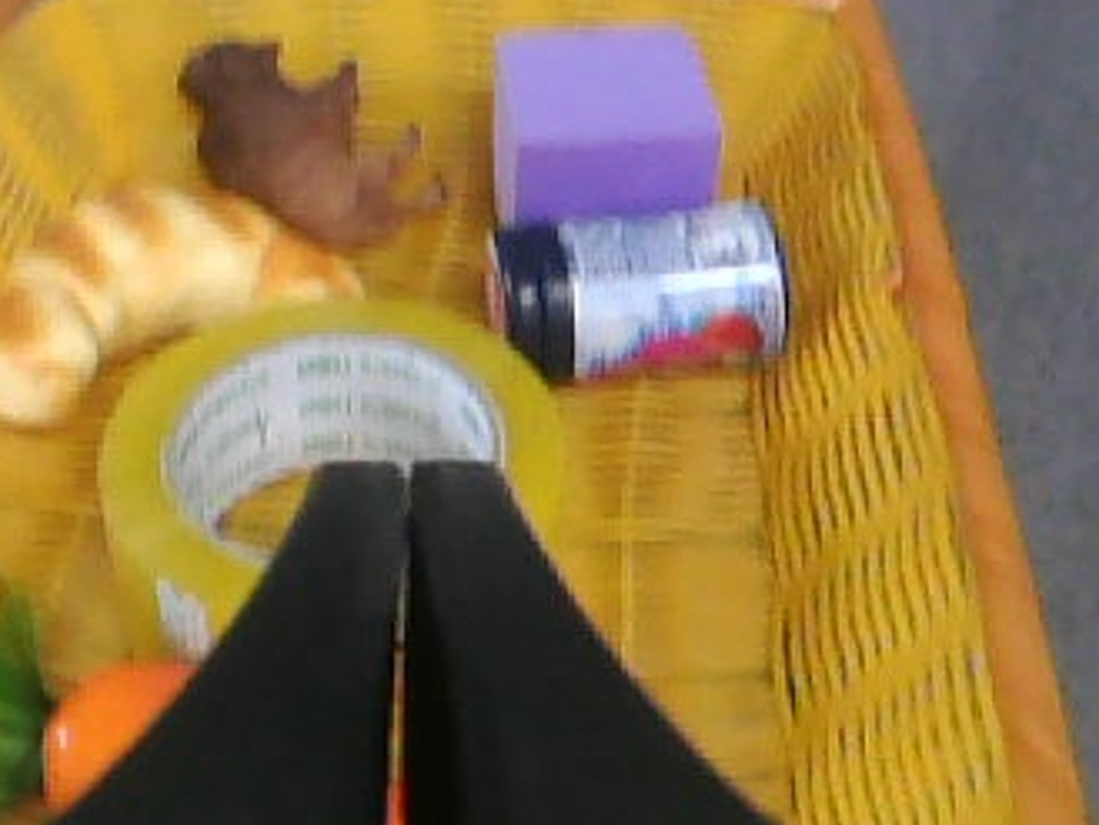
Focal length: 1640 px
- What's the length of the vector from the can located at (602, 295) to the yellow basket located at (790, 539)? Measure in cm. Spell it out.
- Eight centimetres.
- From this vantage point, how far off is the yellow basket? Measure in cm. Spell it out.
- Forty-one centimetres.
- Do you know how wide the can is? Measure in cm. Spell it out.
- Four centimetres.
- Report the longest visible dimension of the can. Measure in cm. Spell it out.
- Eight centimetres.
